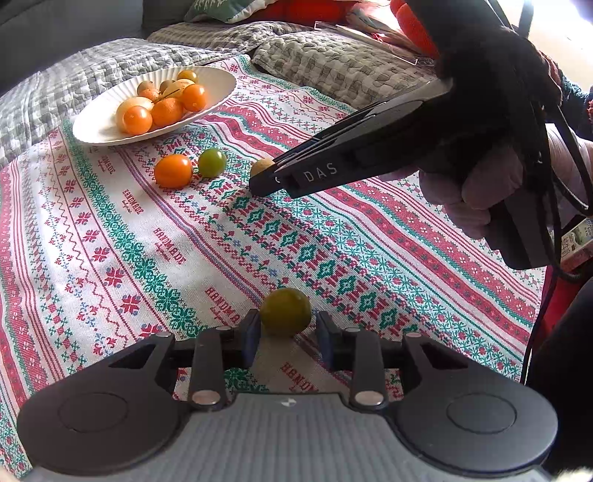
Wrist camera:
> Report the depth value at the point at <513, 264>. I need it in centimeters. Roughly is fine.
roughly 13cm
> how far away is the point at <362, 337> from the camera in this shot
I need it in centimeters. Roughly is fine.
roughly 10cm
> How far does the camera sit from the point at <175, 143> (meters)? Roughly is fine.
roughly 0.25m
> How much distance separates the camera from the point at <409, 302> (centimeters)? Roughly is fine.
roughly 18cm
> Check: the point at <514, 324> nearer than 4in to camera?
no
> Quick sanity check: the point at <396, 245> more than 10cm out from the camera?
yes
